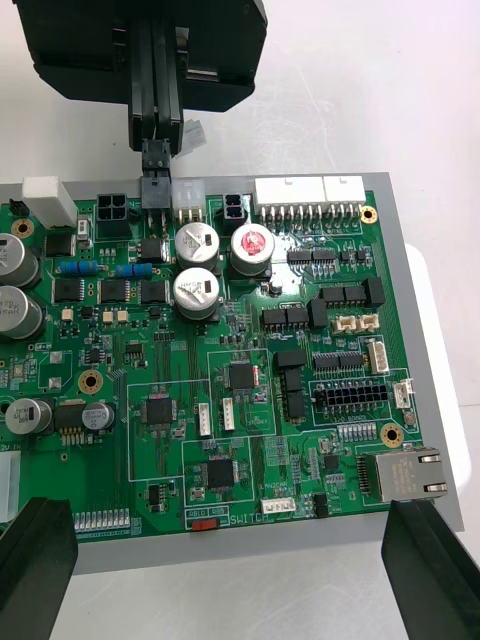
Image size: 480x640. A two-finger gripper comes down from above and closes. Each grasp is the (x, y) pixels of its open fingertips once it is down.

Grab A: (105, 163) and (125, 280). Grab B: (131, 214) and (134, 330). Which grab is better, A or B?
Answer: A

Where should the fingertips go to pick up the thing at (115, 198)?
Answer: [[115, 183], [117, 255]]

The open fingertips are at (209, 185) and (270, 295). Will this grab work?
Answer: Yes

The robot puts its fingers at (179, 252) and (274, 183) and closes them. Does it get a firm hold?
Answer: No

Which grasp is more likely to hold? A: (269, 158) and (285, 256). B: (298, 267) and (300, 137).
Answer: B

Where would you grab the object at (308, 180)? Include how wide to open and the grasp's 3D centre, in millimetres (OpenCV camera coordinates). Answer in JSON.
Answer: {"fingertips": [[291, 147], [309, 256]], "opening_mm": 56, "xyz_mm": [30, -55, 179]}

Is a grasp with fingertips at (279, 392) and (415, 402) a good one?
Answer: Yes

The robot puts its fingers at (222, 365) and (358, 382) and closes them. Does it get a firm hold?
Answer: No

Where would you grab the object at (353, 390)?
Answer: [[336, 360], [361, 431]]

